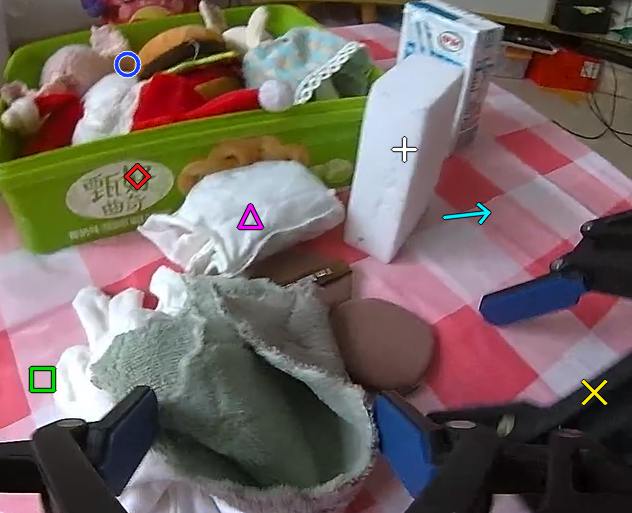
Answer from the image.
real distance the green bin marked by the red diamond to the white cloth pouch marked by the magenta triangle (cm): 7.0
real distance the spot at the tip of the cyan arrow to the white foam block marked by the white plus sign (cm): 12.3
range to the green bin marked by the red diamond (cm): 25.3
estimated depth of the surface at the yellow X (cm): 14.0
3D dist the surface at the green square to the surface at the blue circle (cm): 23.5
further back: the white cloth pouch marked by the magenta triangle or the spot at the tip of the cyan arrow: spot at the tip of the cyan arrow
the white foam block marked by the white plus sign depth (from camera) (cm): 22.5
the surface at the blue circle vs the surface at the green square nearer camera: surface at the green square
